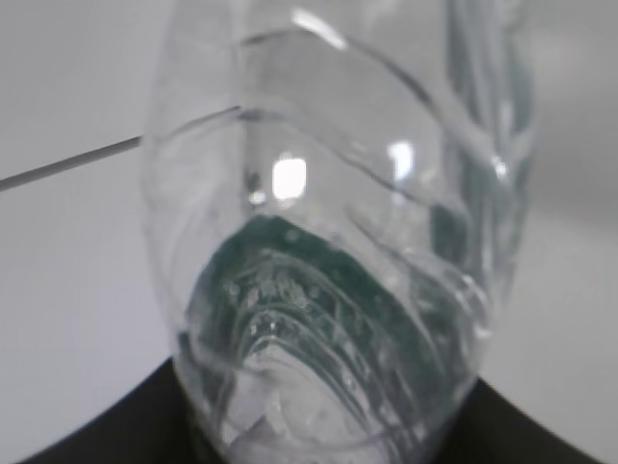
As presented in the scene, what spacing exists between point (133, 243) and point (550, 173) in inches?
13.23

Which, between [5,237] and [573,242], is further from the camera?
[5,237]

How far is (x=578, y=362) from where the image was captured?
0.910 feet

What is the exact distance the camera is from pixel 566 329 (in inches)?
10.84

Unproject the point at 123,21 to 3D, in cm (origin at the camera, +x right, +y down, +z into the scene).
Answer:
(-14.5, -15.2, 37.5)

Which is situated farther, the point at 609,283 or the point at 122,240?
the point at 122,240

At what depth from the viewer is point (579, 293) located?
0.260 m

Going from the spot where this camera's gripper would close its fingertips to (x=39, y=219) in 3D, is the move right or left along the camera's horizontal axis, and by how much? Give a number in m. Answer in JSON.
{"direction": "left", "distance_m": 0.212}

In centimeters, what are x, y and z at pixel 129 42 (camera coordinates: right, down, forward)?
(-14.3, -13.9, 38.2)

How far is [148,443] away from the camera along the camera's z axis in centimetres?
6.9

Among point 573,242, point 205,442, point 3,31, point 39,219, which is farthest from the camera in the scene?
point 39,219

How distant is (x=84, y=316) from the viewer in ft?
1.358

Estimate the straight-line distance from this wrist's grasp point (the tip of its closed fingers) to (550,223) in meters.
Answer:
0.189

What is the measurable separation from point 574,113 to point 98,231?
1.166 feet

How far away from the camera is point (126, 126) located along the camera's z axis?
395 millimetres

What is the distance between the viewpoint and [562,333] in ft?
0.913

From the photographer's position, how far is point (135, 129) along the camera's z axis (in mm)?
400

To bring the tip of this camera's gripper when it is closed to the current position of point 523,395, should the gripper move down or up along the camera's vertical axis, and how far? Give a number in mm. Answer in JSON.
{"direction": "down", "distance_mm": 90}

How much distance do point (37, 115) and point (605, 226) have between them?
14.74 inches

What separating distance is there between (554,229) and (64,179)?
1.142ft

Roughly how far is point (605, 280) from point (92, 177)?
364mm

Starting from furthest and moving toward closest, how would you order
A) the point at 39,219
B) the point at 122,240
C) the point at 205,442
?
the point at 122,240, the point at 39,219, the point at 205,442

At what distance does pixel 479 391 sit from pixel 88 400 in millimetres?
441

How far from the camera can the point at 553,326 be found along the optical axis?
281mm

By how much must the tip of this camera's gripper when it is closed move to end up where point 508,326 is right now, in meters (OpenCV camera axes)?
(0.127, 0.040, 0.190)

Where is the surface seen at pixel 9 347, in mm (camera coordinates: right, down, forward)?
(-240, 105, 383)

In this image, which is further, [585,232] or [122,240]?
[122,240]
